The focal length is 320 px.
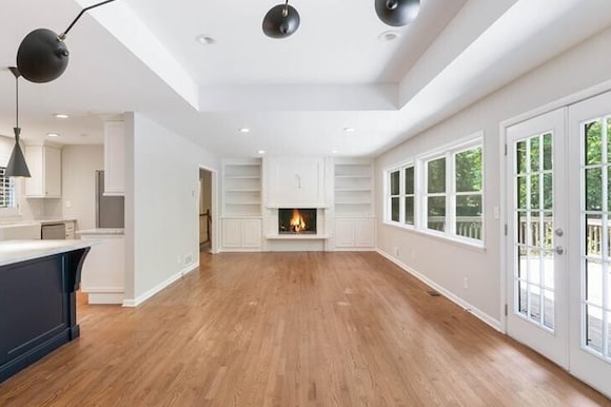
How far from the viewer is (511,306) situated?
2.99m

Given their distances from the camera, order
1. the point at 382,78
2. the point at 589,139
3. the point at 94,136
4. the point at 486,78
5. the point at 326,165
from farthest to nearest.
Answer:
1. the point at 326,165
2. the point at 94,136
3. the point at 382,78
4. the point at 486,78
5. the point at 589,139

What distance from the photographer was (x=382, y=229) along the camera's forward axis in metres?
7.63

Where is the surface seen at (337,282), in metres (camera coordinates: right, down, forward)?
(0.51, 1.26, 5.10)

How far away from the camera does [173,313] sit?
3655 mm

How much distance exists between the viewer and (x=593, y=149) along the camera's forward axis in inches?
87.7

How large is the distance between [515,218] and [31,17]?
3.98 metres

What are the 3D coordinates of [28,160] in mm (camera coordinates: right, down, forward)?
(-5162, -794, 5896)

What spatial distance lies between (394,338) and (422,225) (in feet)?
9.19

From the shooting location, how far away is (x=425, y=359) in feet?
8.40

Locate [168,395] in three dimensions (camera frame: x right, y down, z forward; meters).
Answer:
(-0.91, 1.27, 2.07)

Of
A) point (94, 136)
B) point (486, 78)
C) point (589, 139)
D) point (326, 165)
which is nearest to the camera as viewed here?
point (589, 139)

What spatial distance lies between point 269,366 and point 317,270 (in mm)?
3558

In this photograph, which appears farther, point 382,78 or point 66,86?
point 382,78

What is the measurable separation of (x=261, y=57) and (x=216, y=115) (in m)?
1.22

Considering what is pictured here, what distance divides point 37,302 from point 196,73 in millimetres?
2652

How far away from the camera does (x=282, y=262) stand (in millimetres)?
6806

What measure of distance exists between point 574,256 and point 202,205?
8.84 metres

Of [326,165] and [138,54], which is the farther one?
[326,165]

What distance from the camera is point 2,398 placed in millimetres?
2045

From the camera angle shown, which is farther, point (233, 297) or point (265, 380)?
point (233, 297)

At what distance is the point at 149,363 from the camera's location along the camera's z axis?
98.6 inches

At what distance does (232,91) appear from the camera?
3957 millimetres
